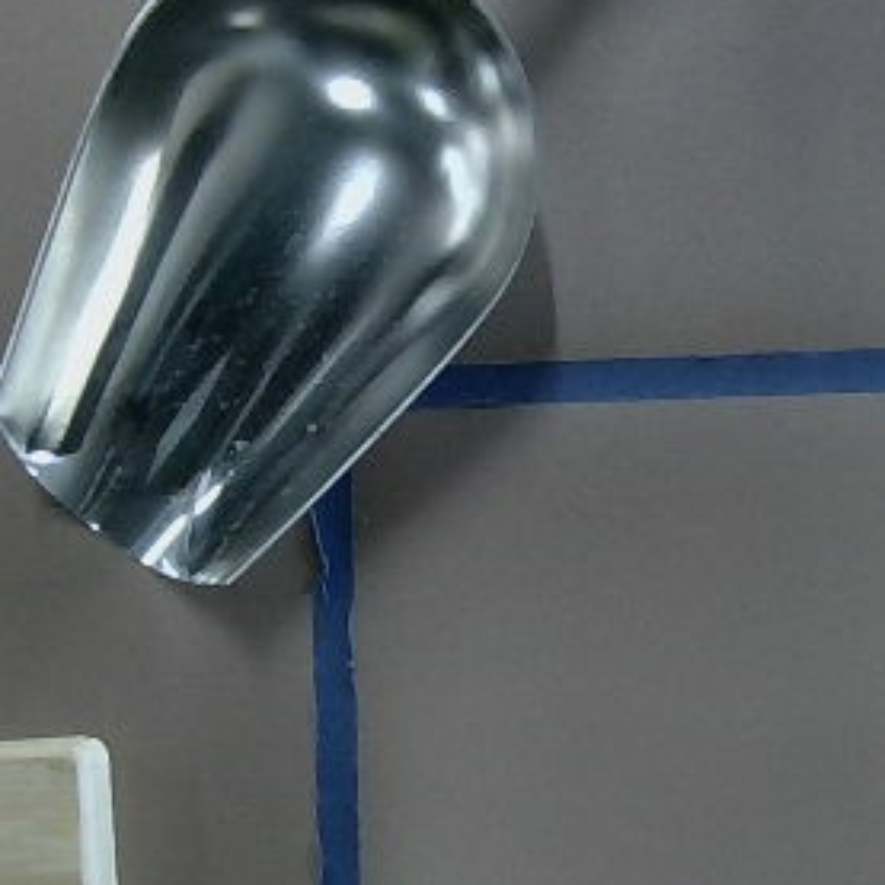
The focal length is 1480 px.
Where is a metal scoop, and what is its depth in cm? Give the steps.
Position in the image: (301, 186)
Edge pixels: (127, 43), (535, 200)
Span in the image = sqrt((535 - 127)**2 + (200 - 43)**2) = 437 px
True span ~ 9.4 cm
Distance from the camera = focal length * true span / span in the image = 1480 * 9.4 / 437 = 31.8 cm
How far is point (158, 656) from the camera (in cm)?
35.2
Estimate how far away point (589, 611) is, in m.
0.35
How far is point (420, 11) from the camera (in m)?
0.31
